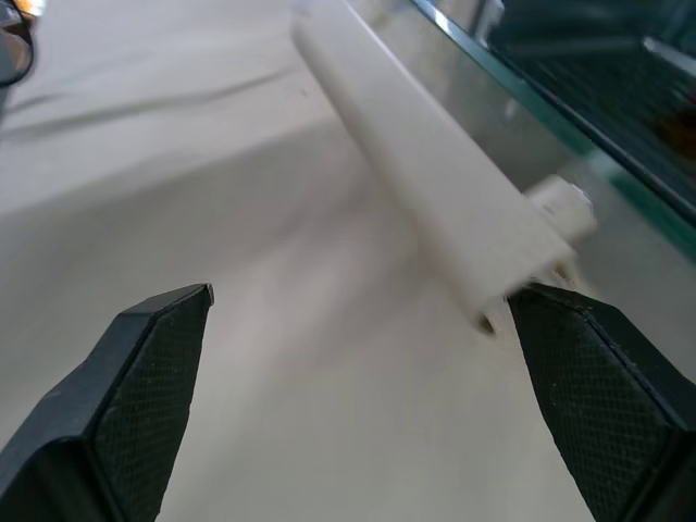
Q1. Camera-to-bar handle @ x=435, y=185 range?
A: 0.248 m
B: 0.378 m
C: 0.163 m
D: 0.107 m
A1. D

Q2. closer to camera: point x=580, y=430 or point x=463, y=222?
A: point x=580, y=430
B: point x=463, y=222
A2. A

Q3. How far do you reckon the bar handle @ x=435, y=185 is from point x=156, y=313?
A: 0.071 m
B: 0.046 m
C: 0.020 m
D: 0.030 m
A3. A

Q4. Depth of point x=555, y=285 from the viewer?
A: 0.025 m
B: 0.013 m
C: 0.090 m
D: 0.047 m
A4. C

